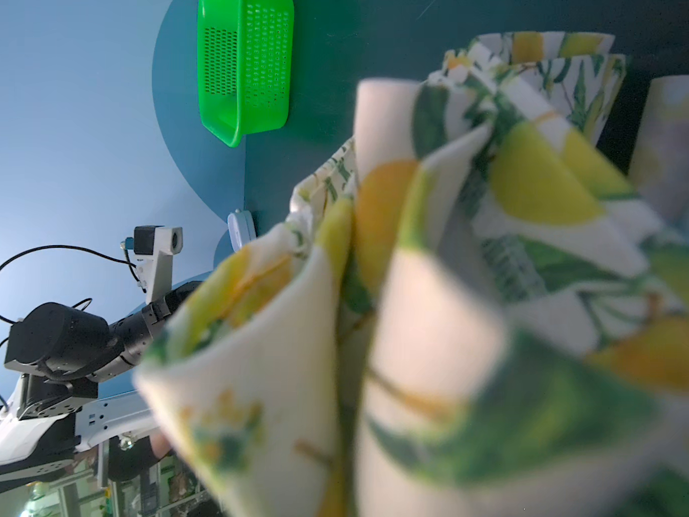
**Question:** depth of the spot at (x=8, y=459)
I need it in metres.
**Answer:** 0.427

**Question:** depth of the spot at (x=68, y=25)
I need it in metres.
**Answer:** 0.567

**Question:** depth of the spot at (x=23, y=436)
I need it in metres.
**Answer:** 0.390

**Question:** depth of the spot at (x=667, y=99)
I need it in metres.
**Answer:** 0.169

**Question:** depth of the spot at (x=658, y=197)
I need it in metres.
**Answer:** 0.175

